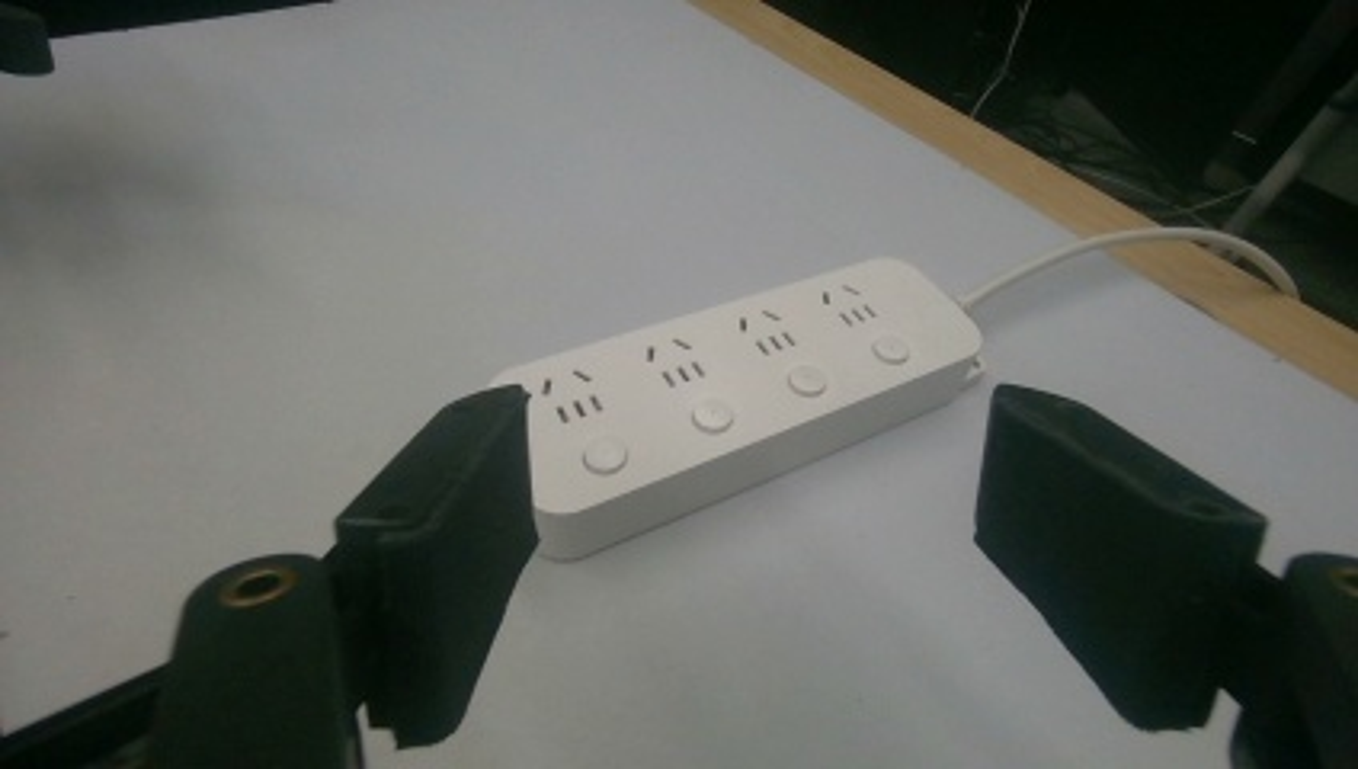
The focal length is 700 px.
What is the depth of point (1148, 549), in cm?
7.2
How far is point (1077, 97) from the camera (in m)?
1.75
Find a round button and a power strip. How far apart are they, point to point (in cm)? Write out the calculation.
Round button: pixel (606, 453), depth ≈ 23.5 cm
Power strip: pixel (706, 402), depth ≈ 25.4 cm
Gap in the image plane ≈ 3.8 cm
Depth gap = 25.4 - 23.5 = 1.9 cm
Straight-line distance = sqrt(gap in the image plane^2 + depth gap^2) = sqrt(3.8^2 + 1.9^2) = 4.2 cm
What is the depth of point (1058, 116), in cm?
180.2
